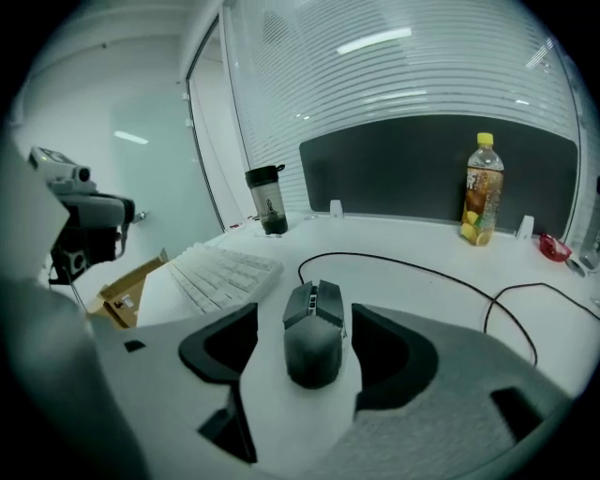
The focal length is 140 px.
Out of the spot at (412,221) and the spot at (351,253), which one is the farther away?
[A] the spot at (412,221)
[B] the spot at (351,253)
Answer:
[A] the spot at (412,221)
Find the depth of the spot at (372,180).
[A] 7 inches
[B] 13 inches
[C] 26 inches
Answer:
[B] 13 inches
Is the spot at (223,188) or the spot at (394,119) the nearer one?
[A] the spot at (394,119)
[B] the spot at (223,188)
Answer:
[A] the spot at (394,119)
I'd like to know the distance between the spot at (394,119) and the spot at (223,188).
[A] 96 inches
[B] 67 inches
Answer:
[B] 67 inches
Compute the depth of the spot at (200,166) in camera coordinates.
[A] 49 inches
[B] 116 inches
[C] 75 inches
Answer:
[A] 49 inches
